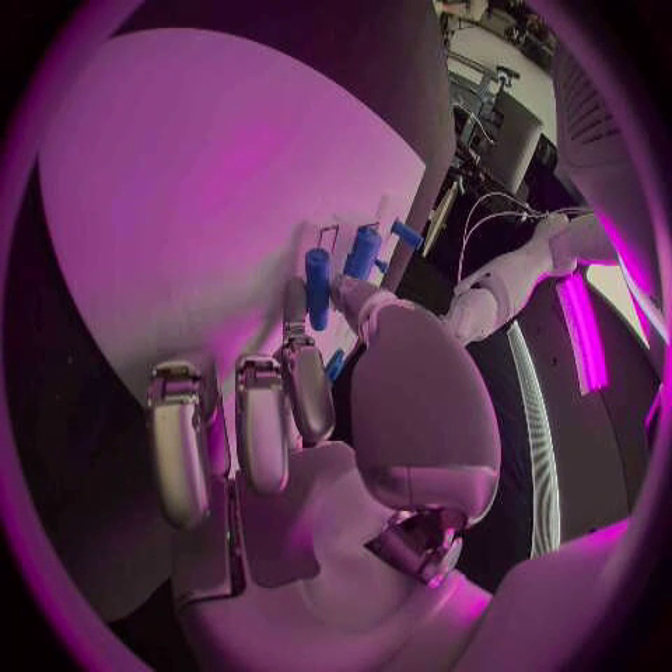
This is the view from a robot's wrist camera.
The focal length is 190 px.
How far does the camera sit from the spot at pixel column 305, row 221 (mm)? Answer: 105 mm
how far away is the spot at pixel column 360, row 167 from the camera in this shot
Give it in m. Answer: 0.117 m
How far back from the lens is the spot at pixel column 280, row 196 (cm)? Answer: 8.1 cm
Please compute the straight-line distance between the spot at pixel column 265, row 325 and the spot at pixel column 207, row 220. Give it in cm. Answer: 7.2 cm
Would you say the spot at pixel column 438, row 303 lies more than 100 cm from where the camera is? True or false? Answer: true
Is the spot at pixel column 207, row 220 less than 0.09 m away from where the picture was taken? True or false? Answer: true
